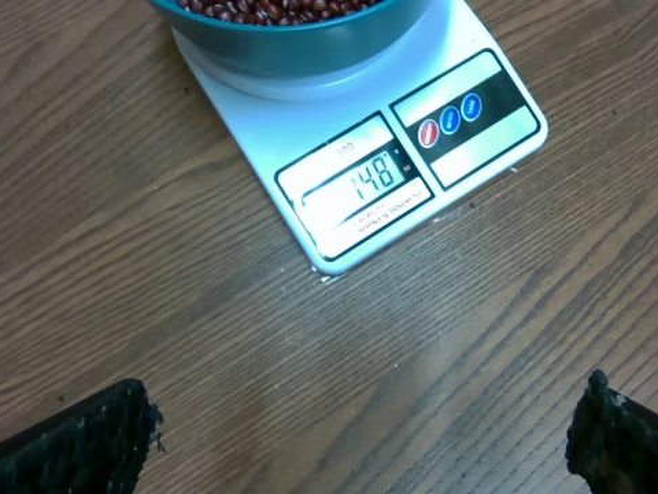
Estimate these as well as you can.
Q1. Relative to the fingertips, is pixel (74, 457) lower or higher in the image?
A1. In the image, pixel (74, 457) appears lower than the fingertips.

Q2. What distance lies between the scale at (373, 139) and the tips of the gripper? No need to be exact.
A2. It's 7 inches.

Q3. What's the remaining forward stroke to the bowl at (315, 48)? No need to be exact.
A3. About 5 inches, forward only.

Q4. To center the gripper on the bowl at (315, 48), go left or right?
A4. Looks like left.

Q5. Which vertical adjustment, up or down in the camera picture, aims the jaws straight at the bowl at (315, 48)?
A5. Up, in the camera frame.

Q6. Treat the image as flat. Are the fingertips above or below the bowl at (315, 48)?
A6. In the image, the fingertips are below the bowl at (315, 48).

